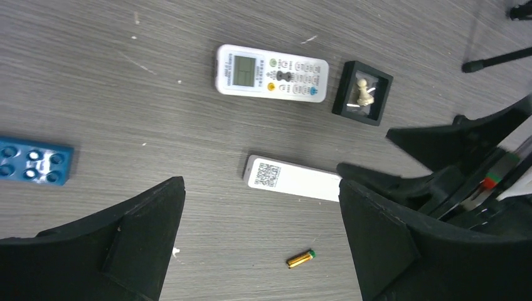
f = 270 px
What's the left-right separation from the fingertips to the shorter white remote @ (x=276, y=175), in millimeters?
Right 16 mm.
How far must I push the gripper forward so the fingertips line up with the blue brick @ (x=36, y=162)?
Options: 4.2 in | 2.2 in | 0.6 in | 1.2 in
2.2 in
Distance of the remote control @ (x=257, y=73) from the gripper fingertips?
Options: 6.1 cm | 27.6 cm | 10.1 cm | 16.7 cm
16.7 cm
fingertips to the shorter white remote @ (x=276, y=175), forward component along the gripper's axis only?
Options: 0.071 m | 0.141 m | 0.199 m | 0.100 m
0.100 m
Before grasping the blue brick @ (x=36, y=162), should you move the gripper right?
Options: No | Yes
No
